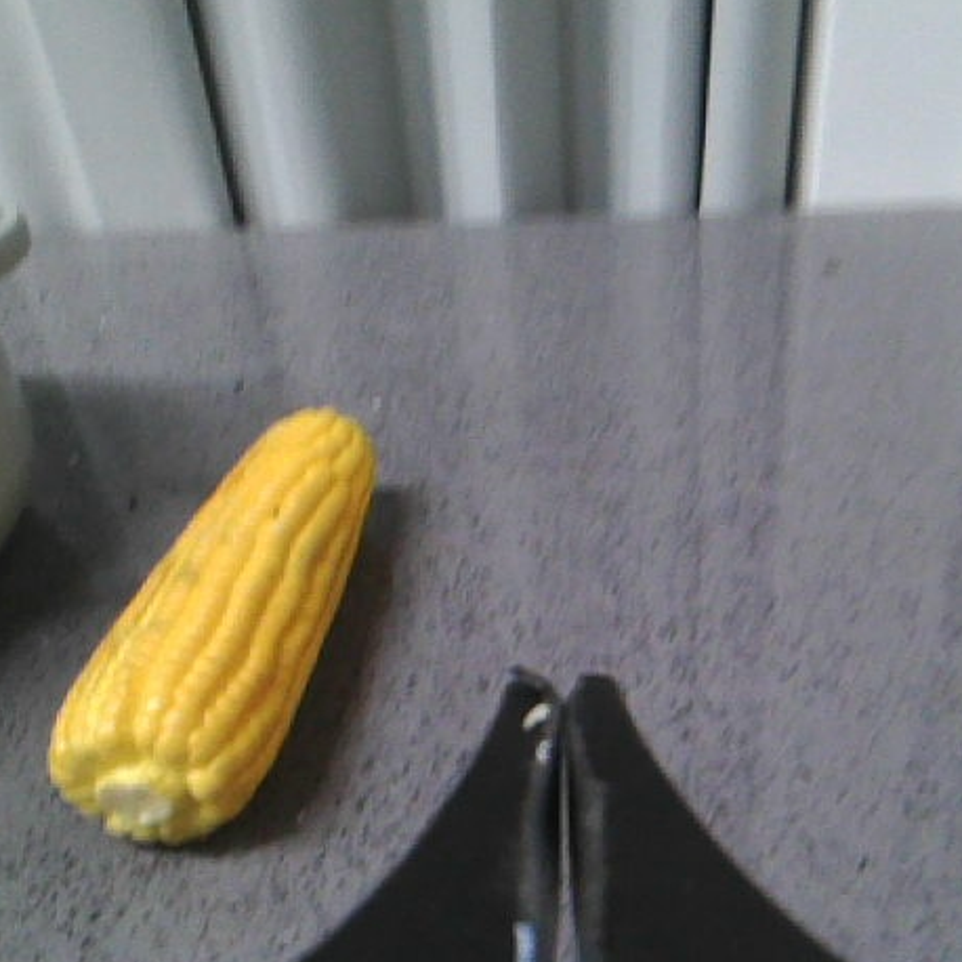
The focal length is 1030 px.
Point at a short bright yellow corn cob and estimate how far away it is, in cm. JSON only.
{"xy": [177, 717], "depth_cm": 22.8}
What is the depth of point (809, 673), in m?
0.291
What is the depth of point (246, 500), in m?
0.293
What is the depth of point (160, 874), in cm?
24.2
